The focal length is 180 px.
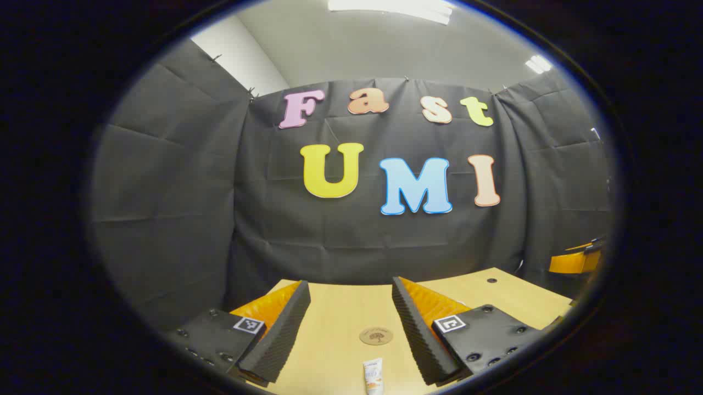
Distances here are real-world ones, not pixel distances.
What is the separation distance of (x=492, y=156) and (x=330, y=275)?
5.169ft

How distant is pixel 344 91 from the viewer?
1.172m

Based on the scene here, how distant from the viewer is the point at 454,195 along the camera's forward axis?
1.027 metres

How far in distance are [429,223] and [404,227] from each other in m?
0.166

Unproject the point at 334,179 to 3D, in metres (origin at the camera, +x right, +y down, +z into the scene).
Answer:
(-0.116, -0.160, 1.117)

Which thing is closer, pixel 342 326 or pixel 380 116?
pixel 342 326

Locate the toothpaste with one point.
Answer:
(374, 376)

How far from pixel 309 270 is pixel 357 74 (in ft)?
9.964

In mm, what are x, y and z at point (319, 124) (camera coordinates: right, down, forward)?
(-237, -633, 1142)

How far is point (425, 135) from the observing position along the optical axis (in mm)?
1114

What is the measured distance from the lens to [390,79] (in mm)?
1168

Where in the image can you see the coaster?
[377, 336]

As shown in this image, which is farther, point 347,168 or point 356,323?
point 347,168

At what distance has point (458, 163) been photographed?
104.7 centimetres

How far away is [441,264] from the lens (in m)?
0.988

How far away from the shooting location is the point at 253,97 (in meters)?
1.230

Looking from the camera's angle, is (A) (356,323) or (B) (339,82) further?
(B) (339,82)

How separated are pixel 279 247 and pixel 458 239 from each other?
1199 mm

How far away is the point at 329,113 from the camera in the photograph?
44.99 inches
